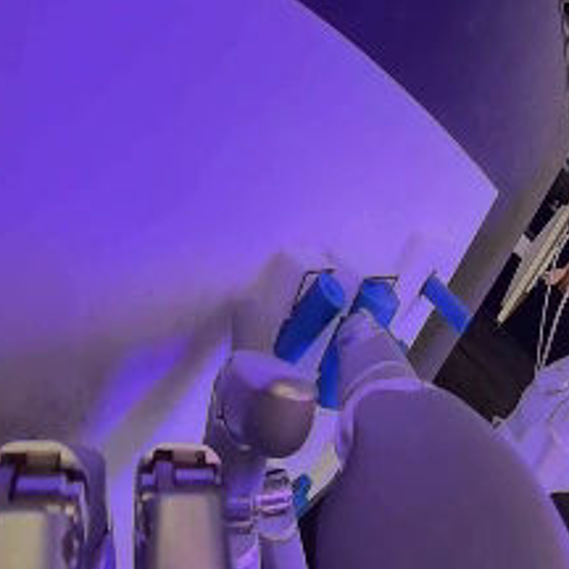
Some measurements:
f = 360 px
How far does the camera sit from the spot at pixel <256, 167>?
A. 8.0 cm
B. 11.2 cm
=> B
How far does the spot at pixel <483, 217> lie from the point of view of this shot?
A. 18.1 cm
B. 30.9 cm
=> B
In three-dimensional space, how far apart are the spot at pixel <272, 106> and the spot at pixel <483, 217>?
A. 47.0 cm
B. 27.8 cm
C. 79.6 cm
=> B
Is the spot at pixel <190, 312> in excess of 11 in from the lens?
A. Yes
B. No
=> B
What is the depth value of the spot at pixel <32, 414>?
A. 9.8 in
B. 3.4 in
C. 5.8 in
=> B
